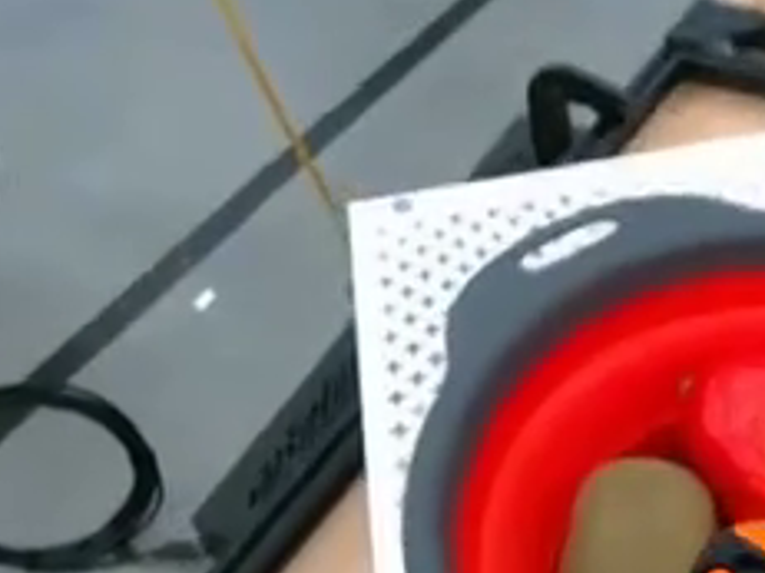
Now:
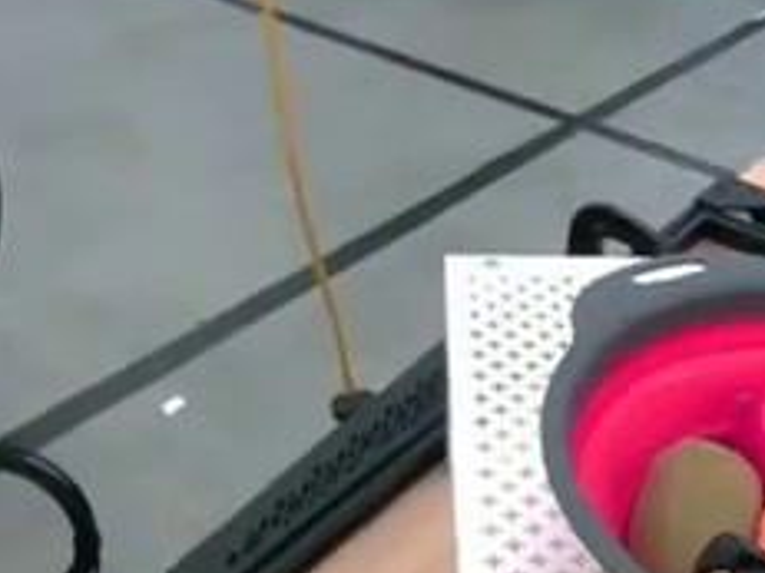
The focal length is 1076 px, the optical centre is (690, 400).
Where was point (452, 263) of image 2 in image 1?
[358, 210]
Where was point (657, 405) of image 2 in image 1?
[577, 418]
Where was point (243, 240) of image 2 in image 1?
[241, 110]
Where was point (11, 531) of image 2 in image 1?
[73, 456]
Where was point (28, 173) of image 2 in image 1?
[12, 75]
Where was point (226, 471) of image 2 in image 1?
[268, 362]
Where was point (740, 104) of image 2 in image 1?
out of view
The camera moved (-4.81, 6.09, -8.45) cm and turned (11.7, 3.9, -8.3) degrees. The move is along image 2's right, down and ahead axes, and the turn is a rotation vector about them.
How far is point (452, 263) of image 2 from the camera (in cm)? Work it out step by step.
Match in image 1: (358, 210)
Lens distortion: small
Corrected for the turn = (358, 210) rotated by (-11.7, -3.9, 8.3) degrees = (299, 378)
Disparity in x = 299 - 452 = -153 px
Pixels from centre = 299 - 690 = -391 px
Depth = (focal length * move right - pixels from centre * move ahead) / disparity = (1076 * (-4.81) - (-391) * (-8.45)) / (-153) = (-5175.56 - 3303.95) / (-153) = -8479.51 / (-153) = 55.4 cm
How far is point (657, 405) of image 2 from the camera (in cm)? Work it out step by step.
Match in image 1: (577, 418)
Lens distortion: small
Corrected for the turn = (577, 418) rotated by (-11.7, -3.9, 8.3) degrees = (481, 619)
Disparity in y = 619 - 405 = 214 px
Pixels from centre = 619 - 400 = 219 px
Depth = (focal length * move down - pixels from centre * move ahead) / disparity = (1076 * 6.09 - 219 * (-8.45)) / 214 = (6552.84 - (-1850.55)) / 214 = 8403.39 / 214 = 39.3 cm
